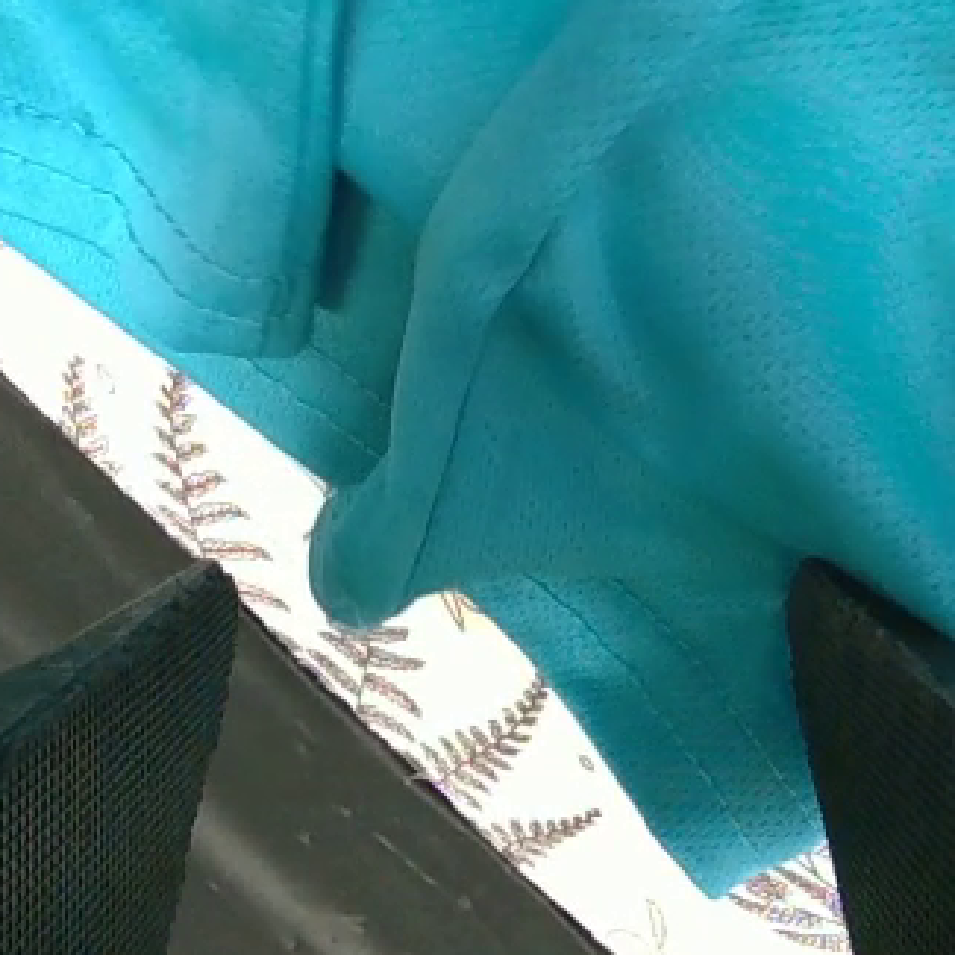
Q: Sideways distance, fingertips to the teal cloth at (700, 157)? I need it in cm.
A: 1.8 right
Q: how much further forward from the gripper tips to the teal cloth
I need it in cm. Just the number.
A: 1.0
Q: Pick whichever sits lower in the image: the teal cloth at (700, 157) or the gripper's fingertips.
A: the gripper's fingertips
